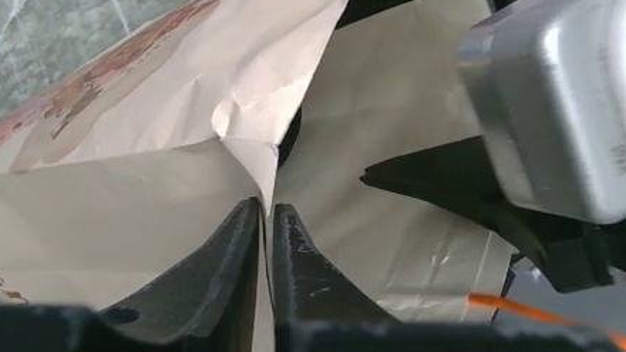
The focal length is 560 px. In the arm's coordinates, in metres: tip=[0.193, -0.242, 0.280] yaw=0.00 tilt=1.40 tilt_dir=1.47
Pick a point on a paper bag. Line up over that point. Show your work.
Paper bag: pixel (105, 180)
Where the gripper would land: (85, 344)
Offset right in the image ≈ -0.038 m (measured parallel to the ground, though from here the point appears right of the landing spot)
Offset up in the image ≈ 0.013 m
Image right, in the arm's axes = (cos(yaw), sin(yaw)) = (cos(0.00), sin(0.00)) = (1.000, 0.000)
Image up, in the arm's axes = (-sin(yaw), cos(yaw)) = (0.000, 1.000)
Move = offset right × image right + offset up × image up = -0.038 × (1.000, 0.000) + 0.013 × (0.000, 1.000) = (-0.038, 0.013) m
Target = tip + move = (0.193, -0.242) + (-0.038, 0.013) = (0.155, -0.229) m
Distance to move = √((-0.038)² + 0.013²) = 0.040 m
Lined up before moving (within 0.02 m)? 0.040 ≥ 0.02, so no
